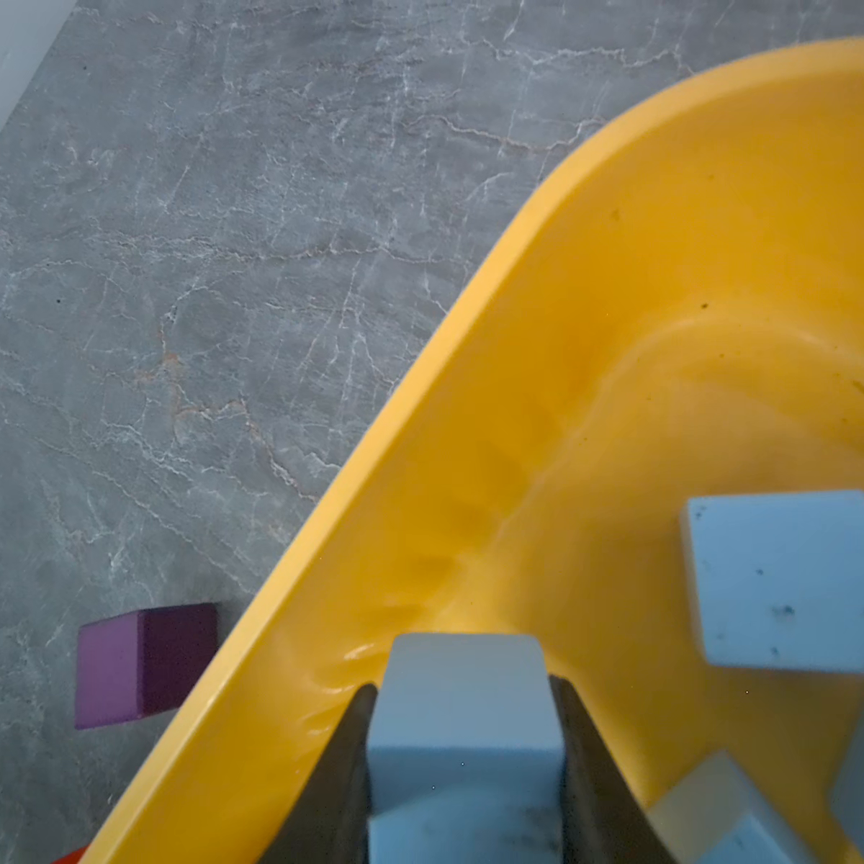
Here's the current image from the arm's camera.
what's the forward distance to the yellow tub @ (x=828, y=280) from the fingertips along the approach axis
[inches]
~1.8 in
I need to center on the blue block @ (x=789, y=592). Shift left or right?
right
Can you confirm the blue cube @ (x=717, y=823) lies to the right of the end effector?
yes
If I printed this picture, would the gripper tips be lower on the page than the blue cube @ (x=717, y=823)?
no
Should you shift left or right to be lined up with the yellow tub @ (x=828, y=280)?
right
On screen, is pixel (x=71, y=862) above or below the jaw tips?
below
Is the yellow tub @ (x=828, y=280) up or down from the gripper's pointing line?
up
